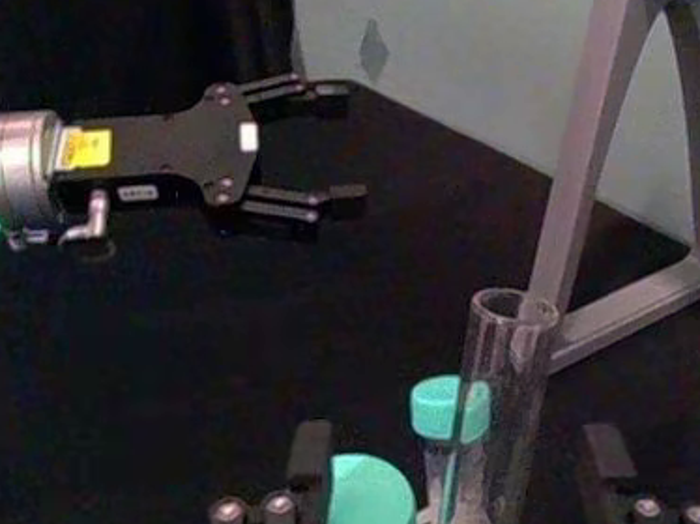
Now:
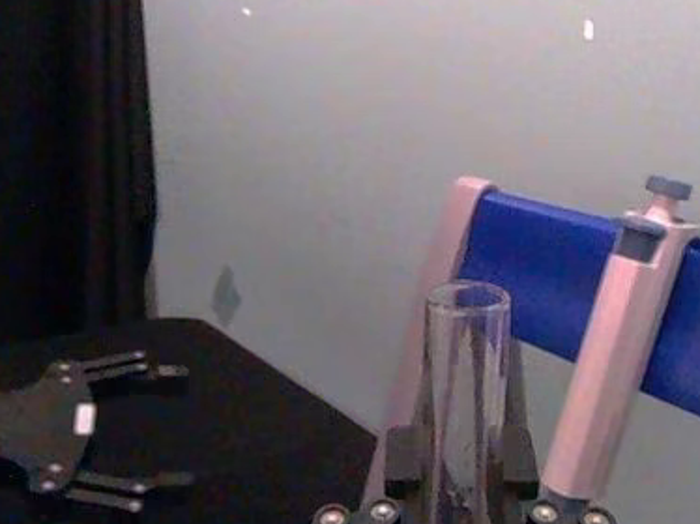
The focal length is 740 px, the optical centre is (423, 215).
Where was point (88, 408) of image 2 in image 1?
[251, 127]
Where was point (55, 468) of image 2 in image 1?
[227, 183]
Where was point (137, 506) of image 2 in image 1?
[313, 217]
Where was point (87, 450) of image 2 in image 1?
[255, 166]
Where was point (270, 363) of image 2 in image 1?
[425, 115]
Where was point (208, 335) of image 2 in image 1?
[360, 93]
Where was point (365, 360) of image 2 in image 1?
[528, 95]
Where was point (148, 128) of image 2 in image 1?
out of view
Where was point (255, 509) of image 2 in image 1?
[427, 243]
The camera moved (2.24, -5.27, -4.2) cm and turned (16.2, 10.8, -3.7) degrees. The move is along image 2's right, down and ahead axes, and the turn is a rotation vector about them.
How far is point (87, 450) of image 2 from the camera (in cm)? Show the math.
In image 1: (255, 166)
Lens distortion: small
Corrected for the turn = (255, 166) rotated by (-16.2, -10.8, 3.7) degrees = (91, 365)
Shift in y = 365 - 450 = -85 px
Pixels from centre = 365 - 215 = 150 px
Depth = (focal length · move down - pixels from centre · move ahead) / shift = (740 · (-5.27) - 150 · (-4.2)) / (-85) = (-3899.8 - (-630)) / (-85) = -3269.8 / (-85) = 38.5 cm
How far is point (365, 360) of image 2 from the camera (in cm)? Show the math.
In image 1: (528, 95)
Lens distortion: small
Corrected for the turn = (528, 95) rotated by (-16.2, -10.8, 3.7) degrees = (387, 309)
Shift in y = 309 - 360 = -51 px
Pixels from centre = 309 - 215 = 94 px
Depth = (focal length · move down - pixels from centre · move ahead) / shift = (740 · (-5.27) - 94 · (-4.2)) / (-51) = (-3899.8 - (-394.8)) / (-51) = -3505 / (-51) = 68.7 cm
